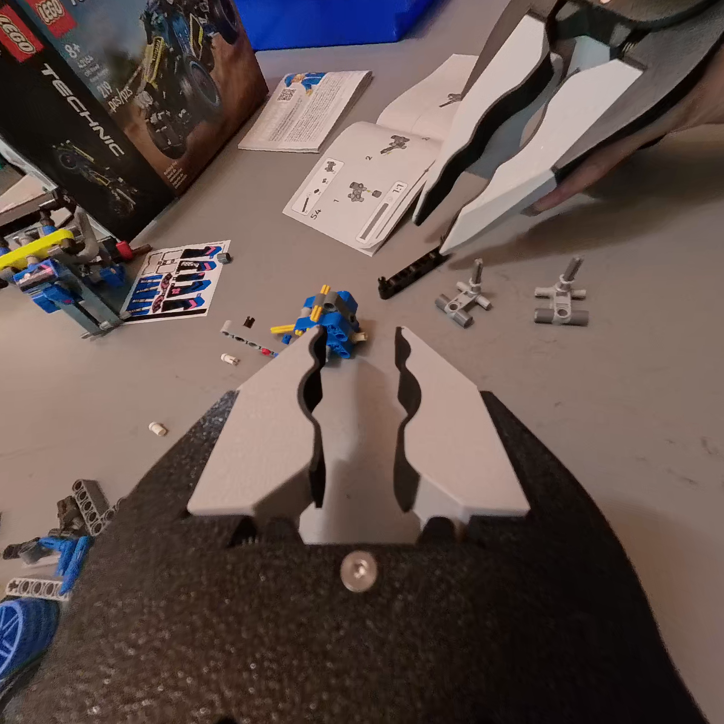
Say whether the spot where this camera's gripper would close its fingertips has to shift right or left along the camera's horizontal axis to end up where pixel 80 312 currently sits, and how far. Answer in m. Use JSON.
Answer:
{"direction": "left", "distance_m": 0.209}

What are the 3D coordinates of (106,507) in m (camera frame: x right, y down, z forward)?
(-0.145, 0.083, 0.173)

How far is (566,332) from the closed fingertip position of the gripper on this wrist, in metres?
0.11

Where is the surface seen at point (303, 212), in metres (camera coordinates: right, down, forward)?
(-0.049, -0.125, 0.254)

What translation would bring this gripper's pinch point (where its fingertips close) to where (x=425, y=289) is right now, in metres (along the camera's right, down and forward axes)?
(0.041, -0.033, 0.044)

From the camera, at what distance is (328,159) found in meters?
0.26

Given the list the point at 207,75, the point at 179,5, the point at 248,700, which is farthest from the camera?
the point at 207,75

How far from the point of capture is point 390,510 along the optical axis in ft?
0.47

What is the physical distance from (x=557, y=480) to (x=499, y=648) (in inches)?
1.53

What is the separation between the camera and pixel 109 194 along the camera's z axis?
0.26 m

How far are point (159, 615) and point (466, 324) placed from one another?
169mm

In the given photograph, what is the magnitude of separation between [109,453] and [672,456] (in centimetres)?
29.9

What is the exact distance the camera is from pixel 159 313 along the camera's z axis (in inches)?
9.39

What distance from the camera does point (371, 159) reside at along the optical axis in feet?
0.80

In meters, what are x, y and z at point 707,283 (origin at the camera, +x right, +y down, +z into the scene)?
(0.182, -0.041, 0.160)

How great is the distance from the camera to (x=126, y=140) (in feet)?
0.84

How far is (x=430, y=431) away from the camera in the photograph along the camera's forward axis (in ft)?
0.27

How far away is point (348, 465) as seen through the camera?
158 millimetres

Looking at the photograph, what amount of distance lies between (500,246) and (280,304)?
15.4 centimetres

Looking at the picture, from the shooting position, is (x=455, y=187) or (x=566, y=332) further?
(x=455, y=187)

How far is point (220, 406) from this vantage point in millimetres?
89

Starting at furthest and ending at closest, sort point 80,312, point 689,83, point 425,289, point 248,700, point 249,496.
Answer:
point 80,312
point 425,289
point 689,83
point 249,496
point 248,700

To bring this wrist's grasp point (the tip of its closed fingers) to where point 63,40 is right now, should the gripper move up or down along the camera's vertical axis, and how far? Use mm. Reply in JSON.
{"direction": "up", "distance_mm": 207}

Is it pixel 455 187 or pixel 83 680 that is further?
pixel 455 187

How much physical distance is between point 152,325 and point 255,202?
0.14m

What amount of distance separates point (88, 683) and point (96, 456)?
0.664ft

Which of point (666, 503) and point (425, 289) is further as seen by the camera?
point (425, 289)
